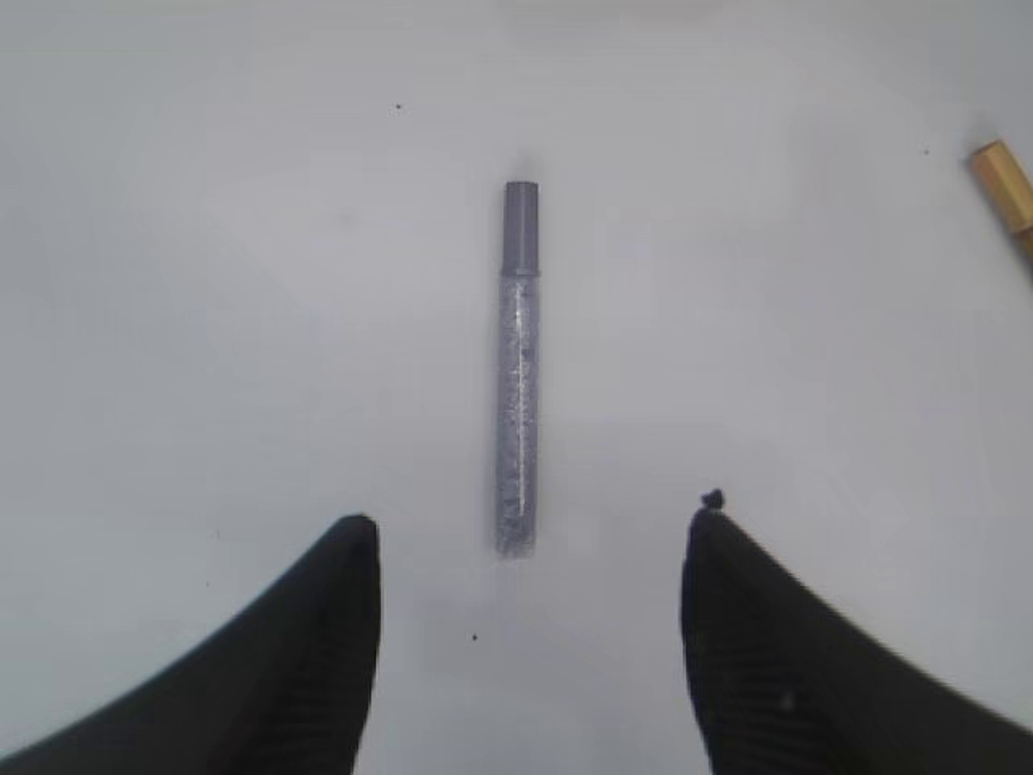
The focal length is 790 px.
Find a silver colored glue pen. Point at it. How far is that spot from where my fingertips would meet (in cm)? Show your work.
Where the fingertips would meet: at (535, 595), depth ≈ 12.0 cm
Silver colored glue pen: at (518, 289), depth ≈ 26.9 cm
Forward = object depth - fingertip depth = 26.9 - 12.0 = 14.9 cm
Right of the fingertips ≈ -0.2 cm
Down from the fingertips ≈ -6.0 cm
Straight-line distance = √(forward² + right² + down²) = √(14.9² + (-0.2)² + (-6.0)²) = 16.1 cm
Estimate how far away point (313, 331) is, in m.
0.27
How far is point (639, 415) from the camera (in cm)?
28.4
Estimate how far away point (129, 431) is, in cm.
26.8
